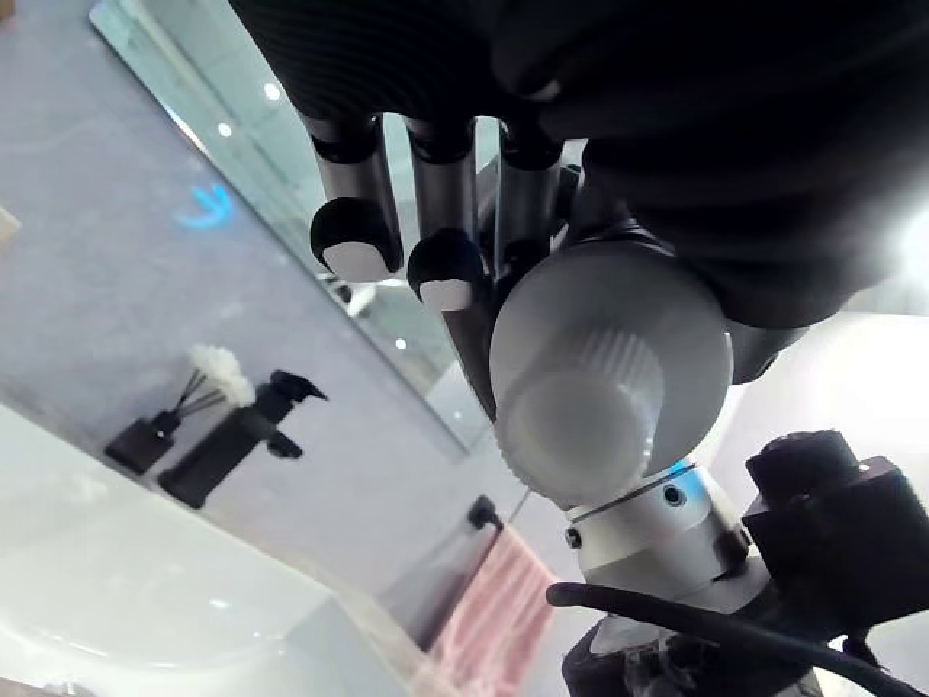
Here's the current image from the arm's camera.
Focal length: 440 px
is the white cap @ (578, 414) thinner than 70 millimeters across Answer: Yes.
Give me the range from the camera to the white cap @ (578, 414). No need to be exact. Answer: 8 centimeters.
